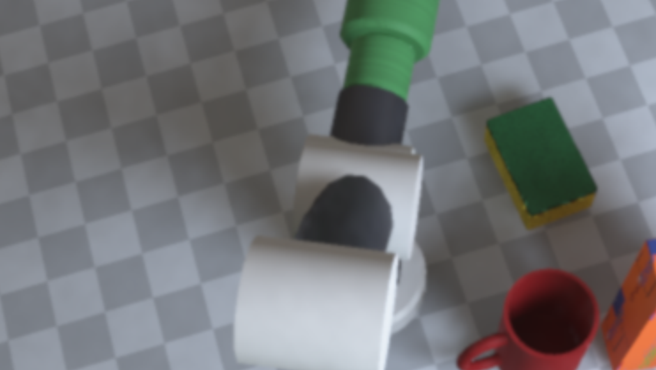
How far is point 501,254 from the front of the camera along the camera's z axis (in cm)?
93.0

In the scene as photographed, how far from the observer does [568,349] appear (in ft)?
2.922

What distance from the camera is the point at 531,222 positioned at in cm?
91.8

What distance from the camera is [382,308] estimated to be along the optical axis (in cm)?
58.1

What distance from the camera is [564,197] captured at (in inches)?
35.72

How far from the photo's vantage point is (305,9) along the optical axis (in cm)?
103.5

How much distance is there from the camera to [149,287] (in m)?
0.939
